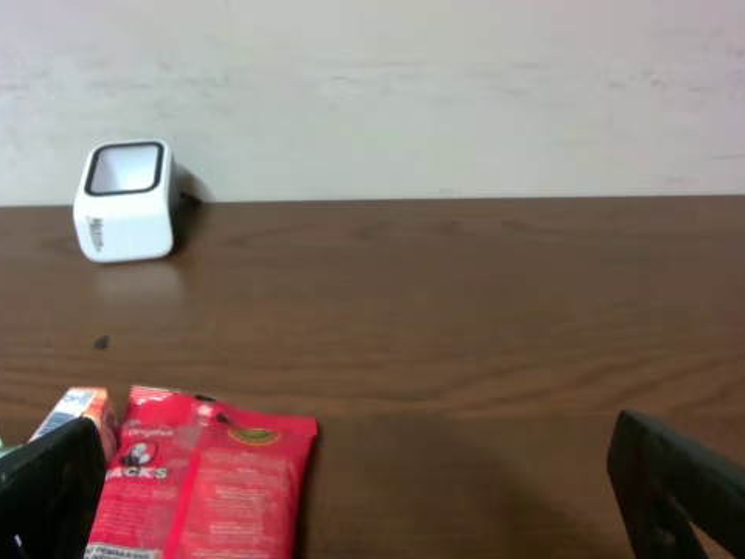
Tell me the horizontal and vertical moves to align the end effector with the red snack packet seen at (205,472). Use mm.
69 mm to the left and 115 mm down.
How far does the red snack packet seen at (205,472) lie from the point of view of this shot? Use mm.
241 mm.
